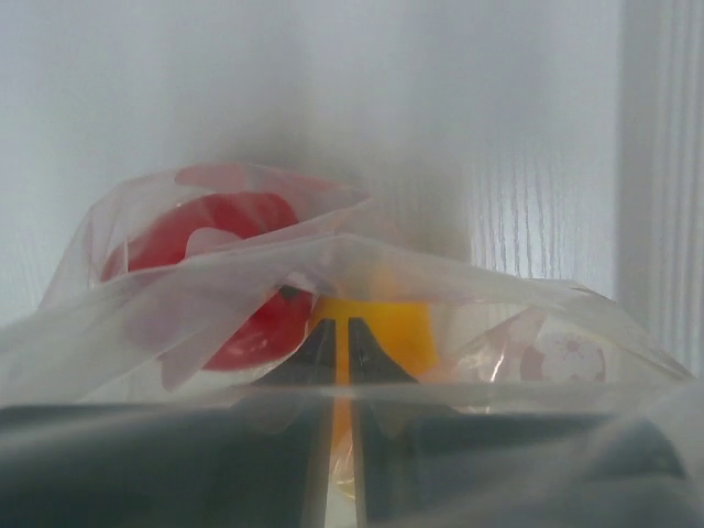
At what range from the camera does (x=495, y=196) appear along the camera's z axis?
0.21m

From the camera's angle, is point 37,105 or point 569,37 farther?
point 37,105

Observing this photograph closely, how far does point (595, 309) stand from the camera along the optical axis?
213 mm

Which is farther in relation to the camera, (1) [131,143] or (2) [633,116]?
(1) [131,143]

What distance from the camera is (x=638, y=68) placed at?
19.4cm

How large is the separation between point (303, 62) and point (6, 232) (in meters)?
0.19

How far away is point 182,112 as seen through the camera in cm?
21.7

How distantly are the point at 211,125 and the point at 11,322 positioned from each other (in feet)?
0.54

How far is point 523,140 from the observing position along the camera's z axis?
205 mm

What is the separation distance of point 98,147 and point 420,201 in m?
0.17

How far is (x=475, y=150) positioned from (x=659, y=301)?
0.391 ft

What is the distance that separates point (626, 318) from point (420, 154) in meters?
0.13

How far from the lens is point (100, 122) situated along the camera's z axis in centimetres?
22.2

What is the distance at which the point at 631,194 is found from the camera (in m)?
0.20

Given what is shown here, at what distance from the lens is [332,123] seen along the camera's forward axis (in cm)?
21.1

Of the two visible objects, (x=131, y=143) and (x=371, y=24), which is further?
(x=131, y=143)

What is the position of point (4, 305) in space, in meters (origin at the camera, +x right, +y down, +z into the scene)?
(-0.201, 0.022, 0.246)

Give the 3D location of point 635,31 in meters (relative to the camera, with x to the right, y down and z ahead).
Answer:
(0.128, -0.106, 0.192)

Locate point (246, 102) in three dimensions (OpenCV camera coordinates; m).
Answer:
(-0.052, -0.082, 0.213)

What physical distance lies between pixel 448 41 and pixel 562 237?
0.356 ft

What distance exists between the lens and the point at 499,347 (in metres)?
0.21
